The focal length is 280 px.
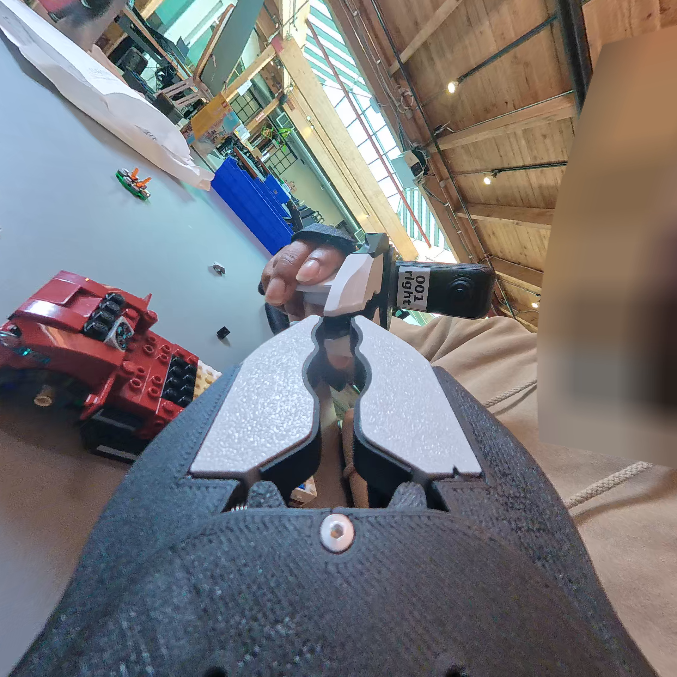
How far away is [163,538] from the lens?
52mm

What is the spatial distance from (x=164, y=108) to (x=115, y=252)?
0.90 metres

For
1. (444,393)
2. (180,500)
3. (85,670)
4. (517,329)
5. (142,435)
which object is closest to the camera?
(85,670)

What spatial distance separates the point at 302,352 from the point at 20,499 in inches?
4.00

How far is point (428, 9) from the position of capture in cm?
330.1

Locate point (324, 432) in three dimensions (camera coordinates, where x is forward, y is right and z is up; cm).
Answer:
(31.9, -1.6, -10.6)

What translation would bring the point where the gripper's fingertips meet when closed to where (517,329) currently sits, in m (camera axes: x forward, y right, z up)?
(0.222, 0.231, 0.003)

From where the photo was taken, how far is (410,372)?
93 millimetres

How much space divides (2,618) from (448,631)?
0.378 ft

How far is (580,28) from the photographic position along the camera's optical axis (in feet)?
6.16

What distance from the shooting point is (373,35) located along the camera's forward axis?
413.0 centimetres

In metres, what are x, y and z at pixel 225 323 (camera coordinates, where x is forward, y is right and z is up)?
(0.286, -0.113, 0.015)

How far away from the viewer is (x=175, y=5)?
4.03 m

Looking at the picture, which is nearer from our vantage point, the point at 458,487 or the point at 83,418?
the point at 458,487

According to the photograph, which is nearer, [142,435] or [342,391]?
[142,435]

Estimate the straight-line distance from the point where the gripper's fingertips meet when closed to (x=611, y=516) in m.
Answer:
0.22

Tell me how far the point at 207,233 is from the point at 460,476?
1.481 ft

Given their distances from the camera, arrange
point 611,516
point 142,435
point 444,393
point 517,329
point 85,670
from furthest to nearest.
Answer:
point 517,329 → point 611,516 → point 142,435 → point 444,393 → point 85,670

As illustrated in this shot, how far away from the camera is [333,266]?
0.586 ft

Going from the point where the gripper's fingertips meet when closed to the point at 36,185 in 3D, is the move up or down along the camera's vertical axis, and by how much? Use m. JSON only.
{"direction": "up", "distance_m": 0.091}

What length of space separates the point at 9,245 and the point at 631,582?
379 mm

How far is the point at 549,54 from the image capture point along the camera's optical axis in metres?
2.51

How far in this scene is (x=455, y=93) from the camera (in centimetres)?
377.3

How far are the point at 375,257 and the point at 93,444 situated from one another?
166 mm

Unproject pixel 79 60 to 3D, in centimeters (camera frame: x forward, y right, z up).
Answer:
(29.4, -26.9, 28.8)

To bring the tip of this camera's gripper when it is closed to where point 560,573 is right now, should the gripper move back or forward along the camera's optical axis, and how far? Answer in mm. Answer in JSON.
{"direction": "back", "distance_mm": 96}

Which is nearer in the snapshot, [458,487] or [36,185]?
[458,487]
